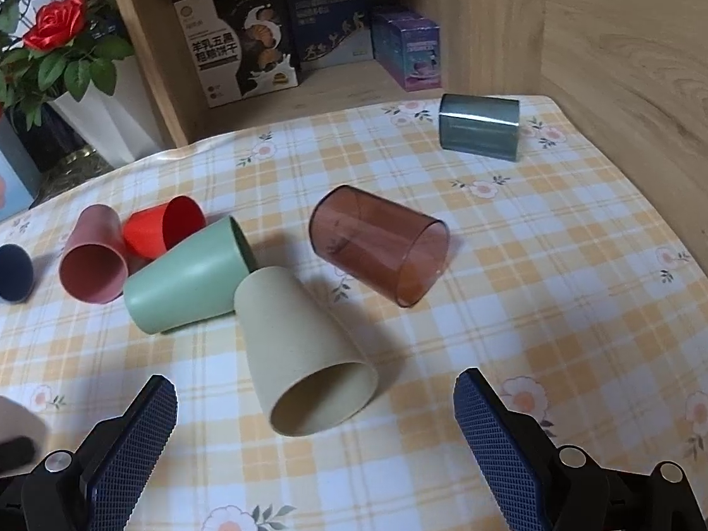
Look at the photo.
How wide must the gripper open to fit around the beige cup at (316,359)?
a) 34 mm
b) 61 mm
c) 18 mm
b)
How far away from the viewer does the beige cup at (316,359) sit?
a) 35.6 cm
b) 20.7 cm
b)
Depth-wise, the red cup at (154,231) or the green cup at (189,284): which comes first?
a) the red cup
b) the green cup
b)
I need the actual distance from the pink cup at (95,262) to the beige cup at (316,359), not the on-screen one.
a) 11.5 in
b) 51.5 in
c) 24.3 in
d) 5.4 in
a)
